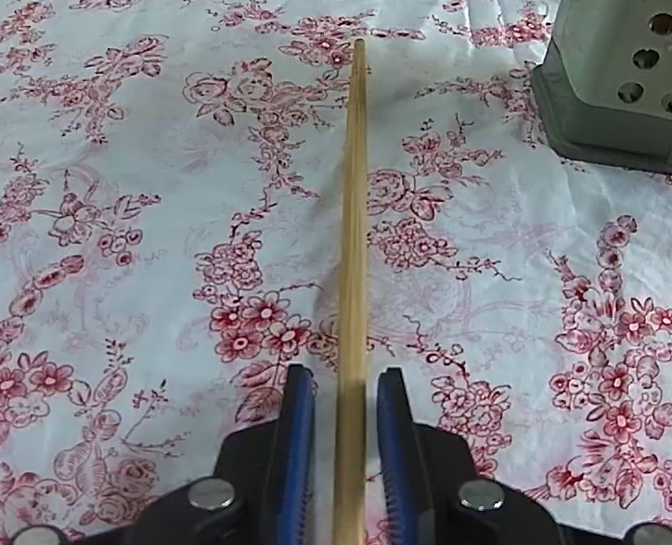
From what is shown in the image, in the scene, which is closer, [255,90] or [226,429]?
[226,429]

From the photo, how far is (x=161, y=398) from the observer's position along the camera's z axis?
0.415ft

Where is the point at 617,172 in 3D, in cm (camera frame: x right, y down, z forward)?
(10.1, -3.5, 18.5)

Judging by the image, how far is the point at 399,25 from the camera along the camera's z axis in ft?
0.76

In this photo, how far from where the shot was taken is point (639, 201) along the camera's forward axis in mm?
176

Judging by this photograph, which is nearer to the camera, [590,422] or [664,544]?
[664,544]

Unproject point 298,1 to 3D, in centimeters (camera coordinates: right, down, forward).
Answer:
(-1.8, -12.4, 24.0)

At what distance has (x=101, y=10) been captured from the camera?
0.763 feet

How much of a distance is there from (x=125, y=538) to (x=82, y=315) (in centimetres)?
7.7

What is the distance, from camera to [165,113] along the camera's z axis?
187 mm

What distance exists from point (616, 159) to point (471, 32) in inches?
3.62

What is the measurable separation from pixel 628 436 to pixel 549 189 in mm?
85

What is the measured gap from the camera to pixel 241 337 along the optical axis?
13.8 centimetres

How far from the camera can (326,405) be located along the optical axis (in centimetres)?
12.9

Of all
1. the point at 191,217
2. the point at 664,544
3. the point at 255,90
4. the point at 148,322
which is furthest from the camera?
the point at 255,90

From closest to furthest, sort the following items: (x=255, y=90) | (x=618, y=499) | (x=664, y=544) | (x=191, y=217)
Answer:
(x=664, y=544), (x=618, y=499), (x=191, y=217), (x=255, y=90)

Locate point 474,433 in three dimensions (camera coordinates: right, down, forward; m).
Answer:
(0.032, 0.037, 0.126)

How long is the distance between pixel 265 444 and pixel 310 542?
0.03m

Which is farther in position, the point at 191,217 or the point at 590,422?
the point at 191,217

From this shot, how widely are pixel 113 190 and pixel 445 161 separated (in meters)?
0.10

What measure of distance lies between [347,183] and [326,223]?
0.053ft

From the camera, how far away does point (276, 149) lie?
0.586 ft

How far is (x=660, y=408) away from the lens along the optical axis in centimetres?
13.0
